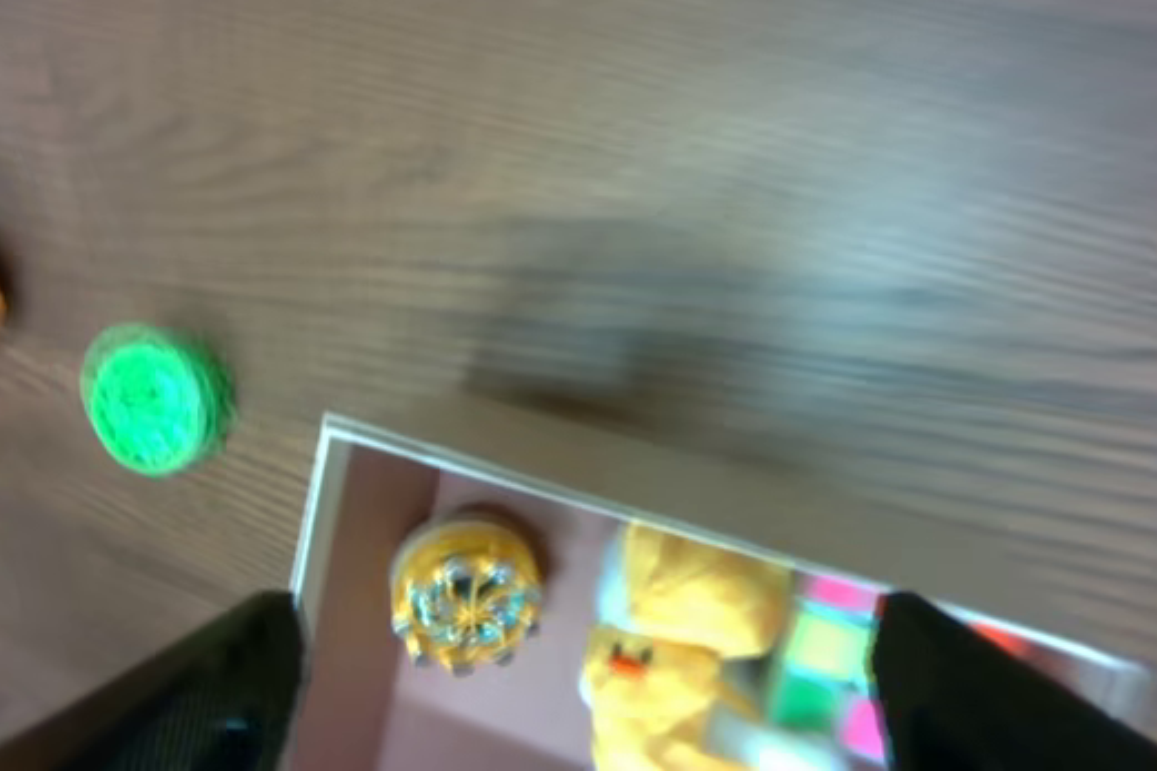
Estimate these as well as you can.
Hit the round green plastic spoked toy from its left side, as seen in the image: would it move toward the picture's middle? yes
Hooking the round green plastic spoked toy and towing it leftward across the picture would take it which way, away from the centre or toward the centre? away from the centre
